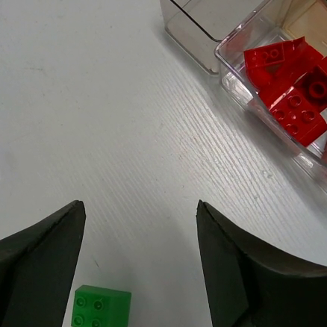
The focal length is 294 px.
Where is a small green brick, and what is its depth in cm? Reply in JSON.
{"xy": [101, 308], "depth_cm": 24.9}
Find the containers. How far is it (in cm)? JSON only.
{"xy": [193, 31], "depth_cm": 23.3}
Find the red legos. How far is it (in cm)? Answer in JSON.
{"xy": [301, 104], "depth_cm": 23.3}
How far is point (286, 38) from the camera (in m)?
0.26
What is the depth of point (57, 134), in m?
0.29
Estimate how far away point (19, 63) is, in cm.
30.7
